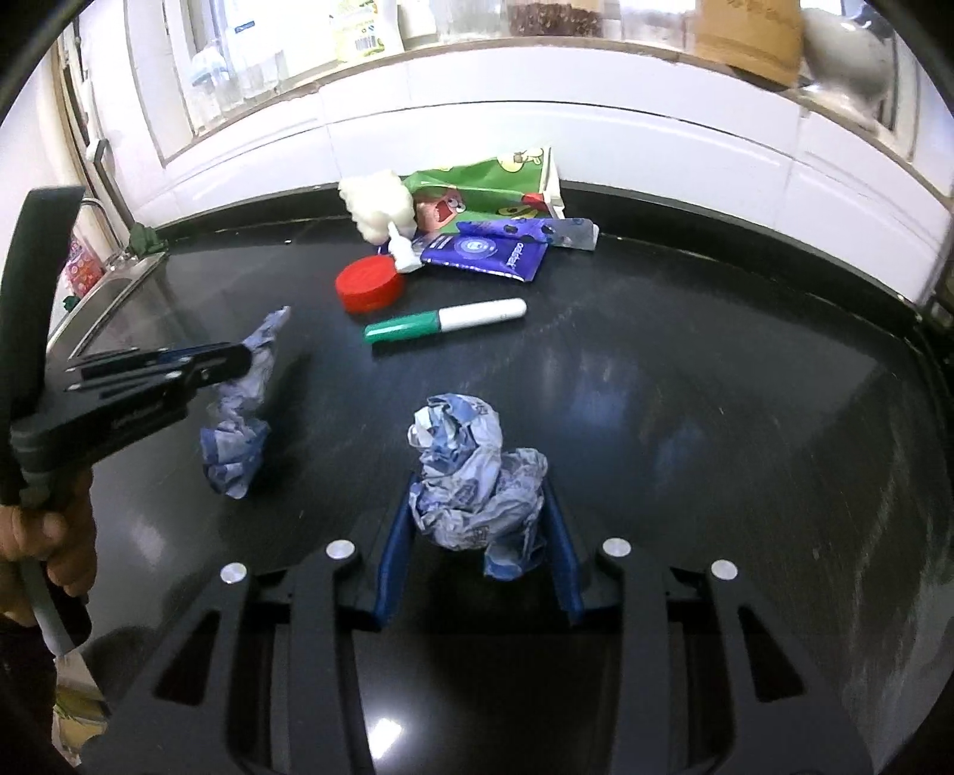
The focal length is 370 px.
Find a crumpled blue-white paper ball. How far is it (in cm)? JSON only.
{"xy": [470, 477], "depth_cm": 10.2}
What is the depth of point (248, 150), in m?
0.338
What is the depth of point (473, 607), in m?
0.125
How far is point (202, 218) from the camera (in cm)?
44.4
